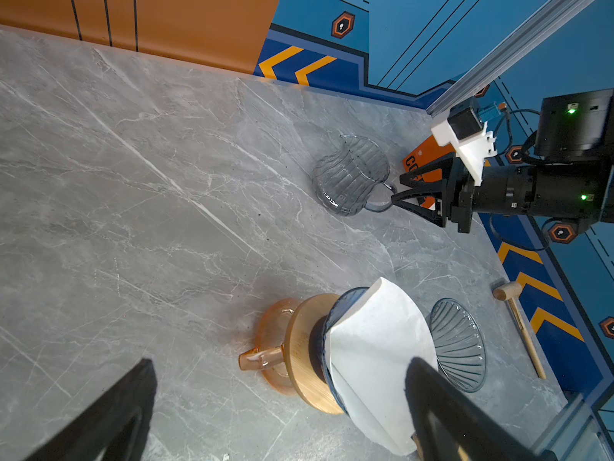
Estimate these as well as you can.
1. Work out how far left or right the wooden disc is from the claw. Give it in mm.
29 millimetres to the right
2. Report the depth value at the wooden disc. Give it in mm.
227 millimetres
